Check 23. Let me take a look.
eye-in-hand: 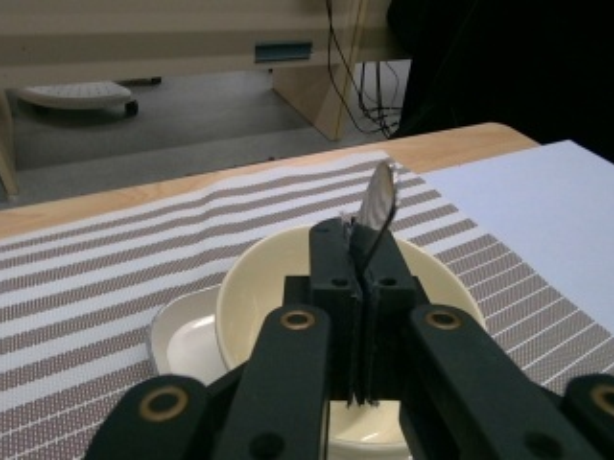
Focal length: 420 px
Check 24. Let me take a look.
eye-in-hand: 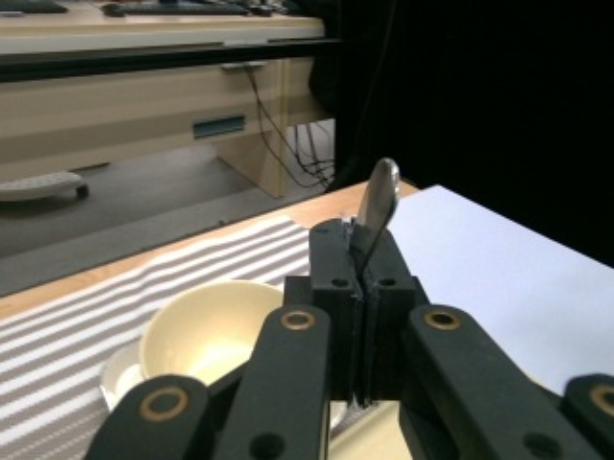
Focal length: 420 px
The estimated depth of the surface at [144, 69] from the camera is 116.9 centimetres.
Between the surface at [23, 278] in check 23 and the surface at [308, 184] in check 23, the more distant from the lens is the surface at [308, 184] in check 23.
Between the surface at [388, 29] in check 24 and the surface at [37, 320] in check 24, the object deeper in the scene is the surface at [388, 29] in check 24.
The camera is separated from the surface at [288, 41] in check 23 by 137.5 centimetres.
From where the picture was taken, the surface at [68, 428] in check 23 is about 19.3 centimetres away.
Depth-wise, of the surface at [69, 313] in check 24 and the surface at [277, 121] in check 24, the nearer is the surface at [69, 313] in check 24.
